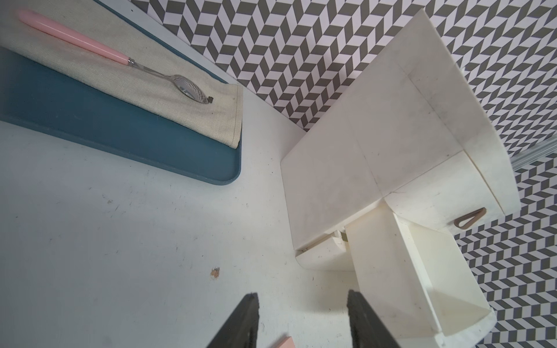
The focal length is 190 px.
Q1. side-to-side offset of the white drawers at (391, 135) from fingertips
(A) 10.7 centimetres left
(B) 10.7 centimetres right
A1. (B) 10.7 centimetres right

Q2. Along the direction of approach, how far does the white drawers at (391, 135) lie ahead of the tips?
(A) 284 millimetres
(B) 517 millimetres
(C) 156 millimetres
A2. (C) 156 millimetres

